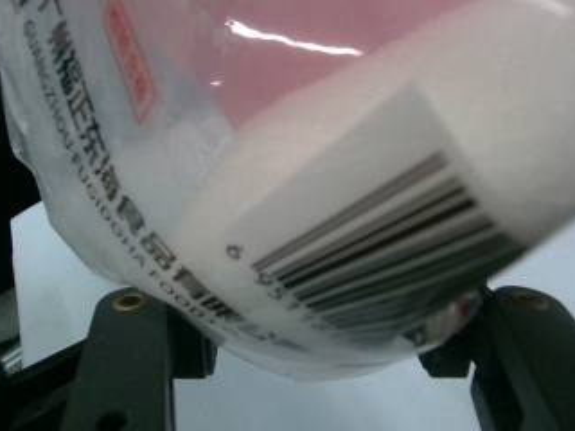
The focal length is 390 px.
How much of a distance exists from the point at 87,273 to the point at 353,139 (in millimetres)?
268

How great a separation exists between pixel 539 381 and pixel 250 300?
0.137 ft

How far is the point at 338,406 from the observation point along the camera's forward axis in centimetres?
16.6

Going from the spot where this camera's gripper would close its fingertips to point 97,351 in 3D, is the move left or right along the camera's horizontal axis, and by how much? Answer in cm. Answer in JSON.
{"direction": "left", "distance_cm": 3.4}

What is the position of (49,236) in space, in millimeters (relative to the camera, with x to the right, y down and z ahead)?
(-192, 17, 307)

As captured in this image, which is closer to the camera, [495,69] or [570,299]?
[495,69]

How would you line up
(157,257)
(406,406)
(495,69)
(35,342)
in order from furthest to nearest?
(35,342)
(406,406)
(157,257)
(495,69)

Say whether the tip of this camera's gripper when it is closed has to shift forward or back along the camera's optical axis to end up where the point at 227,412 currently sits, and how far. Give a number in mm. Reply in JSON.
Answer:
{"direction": "forward", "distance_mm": 64}

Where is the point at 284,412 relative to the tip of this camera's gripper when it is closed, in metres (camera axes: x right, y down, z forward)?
(-0.006, 0.079, 0.057)

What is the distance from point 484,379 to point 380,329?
2.8 cm

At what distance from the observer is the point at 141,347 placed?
6.1cm

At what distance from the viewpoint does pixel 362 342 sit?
0.064m

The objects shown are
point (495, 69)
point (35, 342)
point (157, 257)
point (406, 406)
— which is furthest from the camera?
point (35, 342)

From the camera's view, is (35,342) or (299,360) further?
(35,342)

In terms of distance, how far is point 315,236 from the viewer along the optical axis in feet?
0.169

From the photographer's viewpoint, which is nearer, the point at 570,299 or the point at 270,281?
the point at 270,281

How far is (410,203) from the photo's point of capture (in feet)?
0.152

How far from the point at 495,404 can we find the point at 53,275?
0.290m

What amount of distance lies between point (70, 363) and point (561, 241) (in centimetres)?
20.9

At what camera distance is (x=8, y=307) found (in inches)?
48.38

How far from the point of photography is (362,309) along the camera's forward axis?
0.058 meters

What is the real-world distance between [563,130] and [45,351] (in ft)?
0.893

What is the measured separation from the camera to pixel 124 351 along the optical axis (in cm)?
6.0

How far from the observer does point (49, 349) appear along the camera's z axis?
0.229 metres

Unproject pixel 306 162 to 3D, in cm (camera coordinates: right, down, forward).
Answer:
(0.2, -0.7, 4.9)

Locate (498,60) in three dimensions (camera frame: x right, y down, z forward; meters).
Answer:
(0.022, -0.016, 0.042)

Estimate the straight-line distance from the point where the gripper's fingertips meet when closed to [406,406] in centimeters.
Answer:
9.5
